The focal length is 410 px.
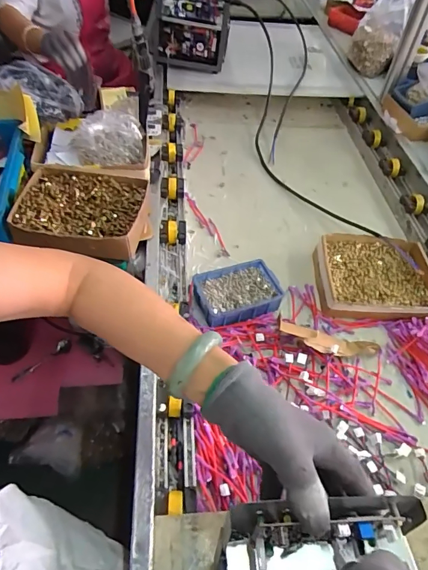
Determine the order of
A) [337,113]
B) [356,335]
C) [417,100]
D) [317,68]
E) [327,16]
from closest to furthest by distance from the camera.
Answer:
[356,335], [417,100], [337,113], [317,68], [327,16]

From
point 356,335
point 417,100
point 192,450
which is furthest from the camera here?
point 417,100

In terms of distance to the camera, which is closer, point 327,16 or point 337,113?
point 337,113

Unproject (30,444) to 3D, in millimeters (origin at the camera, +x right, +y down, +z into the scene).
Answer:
(-537, 467, 1195)

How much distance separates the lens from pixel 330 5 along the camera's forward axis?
1.730 meters

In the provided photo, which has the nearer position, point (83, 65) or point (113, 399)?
point (83, 65)

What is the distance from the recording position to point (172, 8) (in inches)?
47.65

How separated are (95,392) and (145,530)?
83.6 cm

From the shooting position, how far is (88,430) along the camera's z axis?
47.64 inches

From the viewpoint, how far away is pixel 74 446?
47.18 inches

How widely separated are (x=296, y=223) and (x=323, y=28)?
3.989 feet

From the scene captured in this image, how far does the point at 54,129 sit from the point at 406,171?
2.861 feet

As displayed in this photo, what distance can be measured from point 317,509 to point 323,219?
2.485 ft

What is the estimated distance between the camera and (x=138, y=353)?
0.394 m

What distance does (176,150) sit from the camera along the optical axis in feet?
3.382

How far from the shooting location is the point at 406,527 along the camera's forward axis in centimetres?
32.7

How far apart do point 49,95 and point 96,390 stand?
809mm

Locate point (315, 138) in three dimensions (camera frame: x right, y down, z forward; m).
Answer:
(0.309, -0.445, 1.237)

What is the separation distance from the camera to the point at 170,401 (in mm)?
564

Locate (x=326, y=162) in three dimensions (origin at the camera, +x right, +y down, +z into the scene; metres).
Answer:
(0.311, -0.341, 1.132)

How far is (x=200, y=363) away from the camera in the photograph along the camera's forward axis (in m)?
0.358

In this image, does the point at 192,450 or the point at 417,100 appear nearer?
the point at 192,450

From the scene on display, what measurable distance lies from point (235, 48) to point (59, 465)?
1.501 metres
